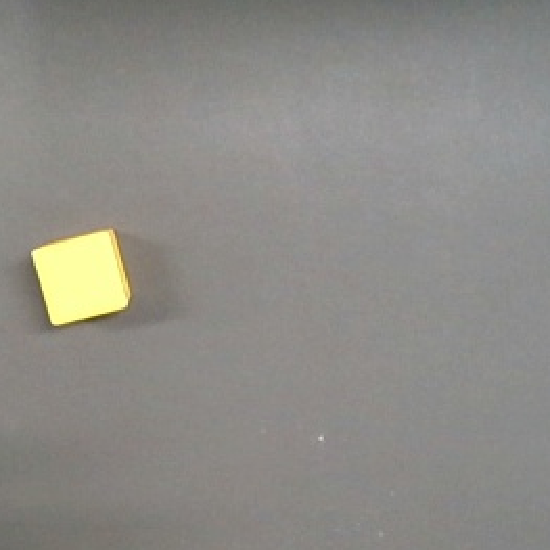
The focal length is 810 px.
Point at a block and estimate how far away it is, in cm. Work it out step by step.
Position in the image: (82, 281)
Edge pixels: (38, 289), (127, 267)
Size in the image = √((127 − 38)² + (289 − 267)²) = 92 px
Real size ≈ 5.8 cm
Distance = focal length × real size / size in the image = 810 × 5.8 / 92 = 51.1 cm
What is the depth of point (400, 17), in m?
0.530
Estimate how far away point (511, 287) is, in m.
0.562
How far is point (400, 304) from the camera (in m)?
0.564
